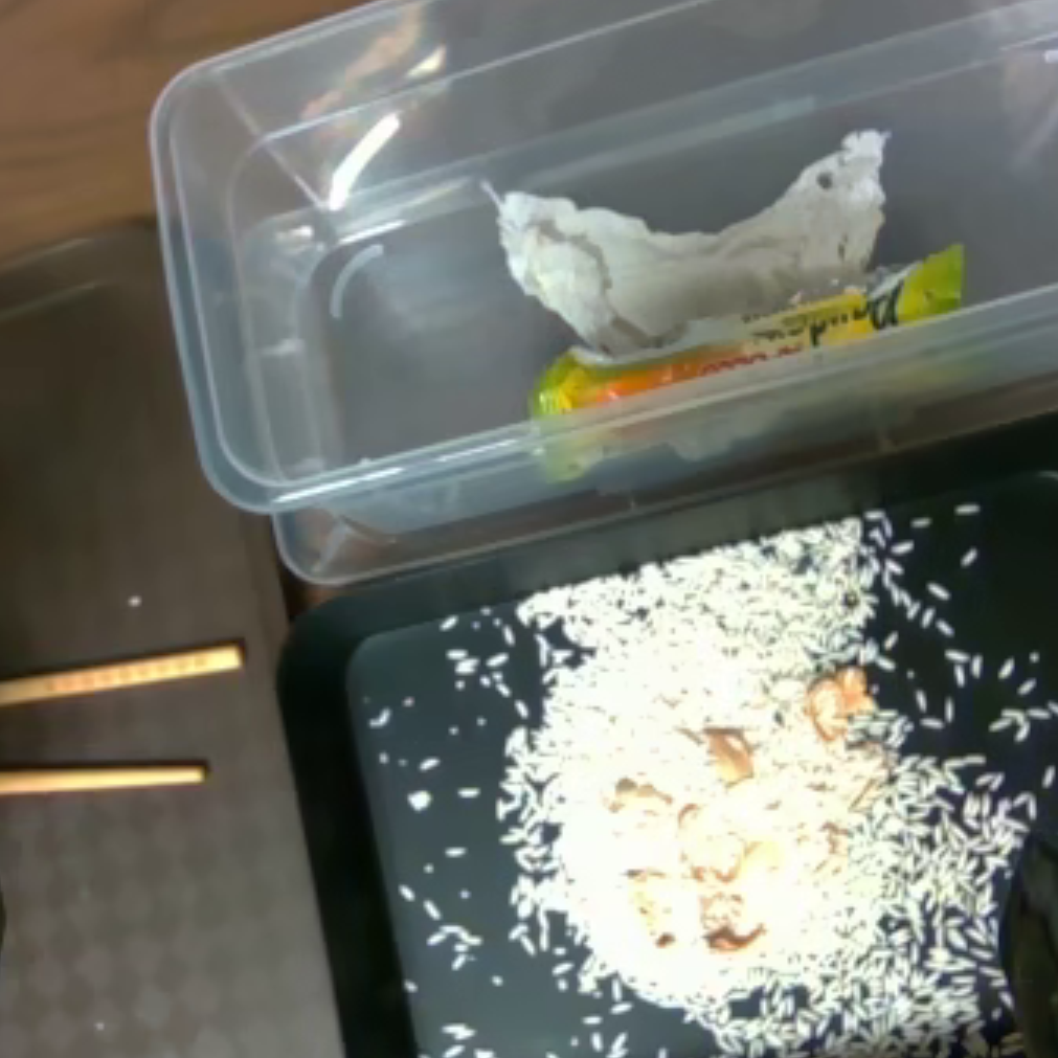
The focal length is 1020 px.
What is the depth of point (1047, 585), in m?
0.320
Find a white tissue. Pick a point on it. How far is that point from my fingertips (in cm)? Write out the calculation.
Where the fingertips would meet: pixel (484, 922), depth ≈ 9.5 cm
White tissue: pixel (626, 280), depth ≈ 33.0 cm
Forward = object depth - fingertip depth = 33.0 - 9.5 = 23.5 cm
Right of the fingertips ≈ 4.5 cm
Down from the fingertips ≈ -12.1 cm
Total distance = sqrt(forward^2 + right^2 + down^2) = sqrt(23.5^2 + 4.5^2 + (-12.1)^2) = 26.8 cm
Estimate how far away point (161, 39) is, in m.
0.408
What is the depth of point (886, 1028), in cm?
30.3
